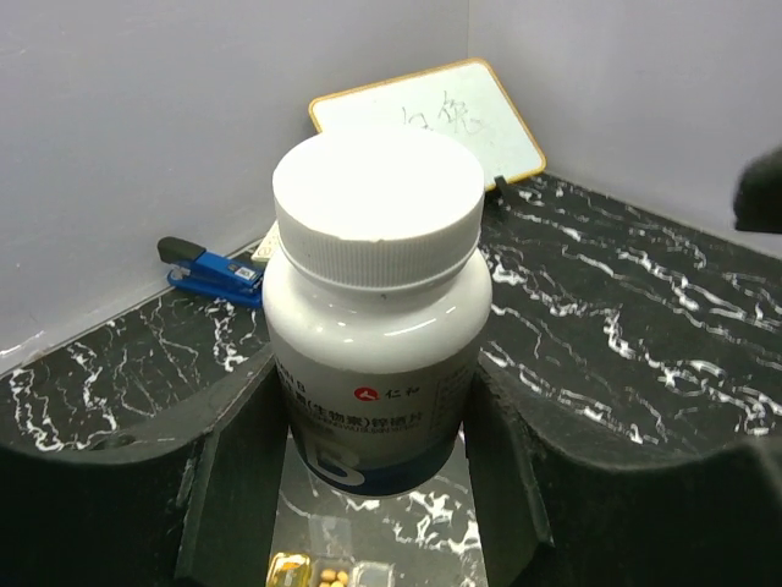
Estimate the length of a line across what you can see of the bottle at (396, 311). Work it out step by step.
Physical span ≈ 4.6 cm
Opposite edges: (264, 311), (489, 311)
Apparent span = 489 − 264 = 225 px
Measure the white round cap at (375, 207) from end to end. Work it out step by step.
Physical span ≈ 3.5 cm
Opposite edges: (276, 207), (482, 207)
Apparent span = 482 − 276 = 206 px
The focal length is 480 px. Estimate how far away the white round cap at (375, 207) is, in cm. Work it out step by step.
Distance = focal length × physical span ÷ apparent span = 480 × 3.5 ÷ 206 = 8.2 cm
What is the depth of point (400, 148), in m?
0.092
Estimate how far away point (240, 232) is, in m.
0.682
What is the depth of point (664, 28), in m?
0.568
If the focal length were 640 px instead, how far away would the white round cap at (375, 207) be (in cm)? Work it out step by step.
Distance = focal length × physical span ÷ apparent span = 640 × 3.5 ÷ 206 = 10.9 cm
